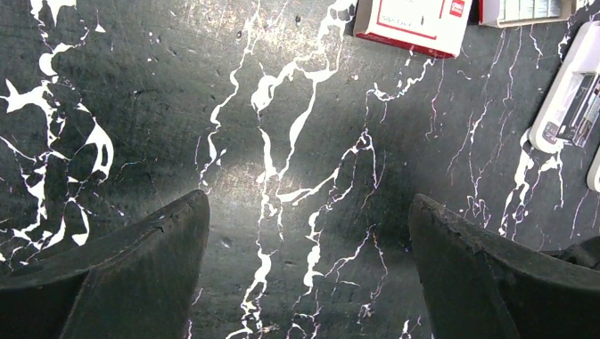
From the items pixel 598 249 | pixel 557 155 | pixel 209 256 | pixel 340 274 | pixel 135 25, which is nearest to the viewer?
pixel 598 249

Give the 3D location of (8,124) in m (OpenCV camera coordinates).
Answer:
(-0.134, -0.021, 0.179)

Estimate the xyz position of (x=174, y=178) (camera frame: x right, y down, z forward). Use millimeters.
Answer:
(-68, 5, 211)

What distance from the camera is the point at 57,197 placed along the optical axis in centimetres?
19.4

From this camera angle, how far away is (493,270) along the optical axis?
80 mm

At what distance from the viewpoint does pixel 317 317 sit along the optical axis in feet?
0.880

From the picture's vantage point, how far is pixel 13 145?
0.182 meters

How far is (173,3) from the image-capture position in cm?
18.9

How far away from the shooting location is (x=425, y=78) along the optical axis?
24.9cm

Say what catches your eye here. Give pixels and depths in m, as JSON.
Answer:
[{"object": "cream stapler", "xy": [577, 92], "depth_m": 0.275}]

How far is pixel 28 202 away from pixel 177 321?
12.3cm

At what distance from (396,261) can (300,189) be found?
9.7cm

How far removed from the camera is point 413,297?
295 mm

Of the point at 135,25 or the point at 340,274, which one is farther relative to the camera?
the point at 340,274

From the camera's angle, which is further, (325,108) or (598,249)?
(325,108)

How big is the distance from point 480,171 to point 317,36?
16.4 cm

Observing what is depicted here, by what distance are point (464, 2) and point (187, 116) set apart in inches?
6.90

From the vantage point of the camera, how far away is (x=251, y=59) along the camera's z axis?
0.208 meters
